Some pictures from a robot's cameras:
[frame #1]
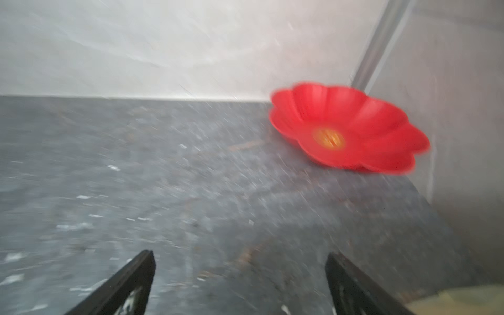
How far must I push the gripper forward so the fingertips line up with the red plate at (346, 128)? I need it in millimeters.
296 mm.
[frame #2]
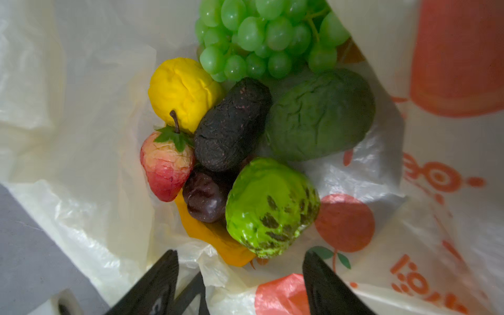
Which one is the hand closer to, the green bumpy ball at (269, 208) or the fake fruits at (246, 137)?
The green bumpy ball.
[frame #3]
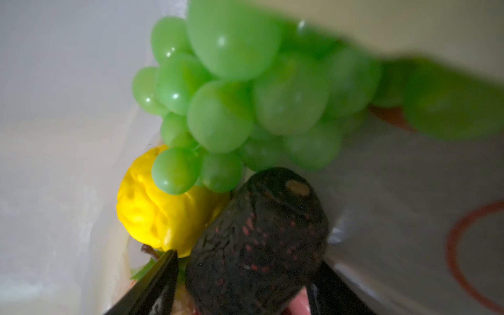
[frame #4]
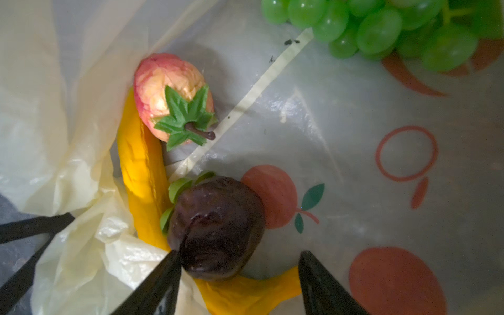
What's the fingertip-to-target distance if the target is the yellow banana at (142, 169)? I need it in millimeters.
86 mm.
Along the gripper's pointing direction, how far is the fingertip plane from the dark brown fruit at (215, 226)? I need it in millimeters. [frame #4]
9 mm.
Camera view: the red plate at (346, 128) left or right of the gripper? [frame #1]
Right.
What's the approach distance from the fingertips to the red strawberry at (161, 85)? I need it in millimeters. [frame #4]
52 mm.
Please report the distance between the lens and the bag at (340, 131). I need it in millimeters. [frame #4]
118 mm.
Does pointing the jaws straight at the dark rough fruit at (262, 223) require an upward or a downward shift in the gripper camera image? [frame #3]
Up.
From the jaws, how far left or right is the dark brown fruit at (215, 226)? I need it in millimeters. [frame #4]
13 mm left.
